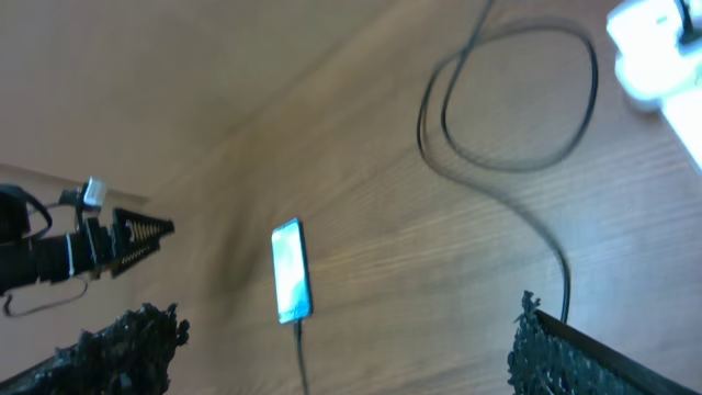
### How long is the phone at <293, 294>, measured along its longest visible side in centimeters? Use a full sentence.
In real life, the phone at <293, 294> is about 16.3 centimeters long.

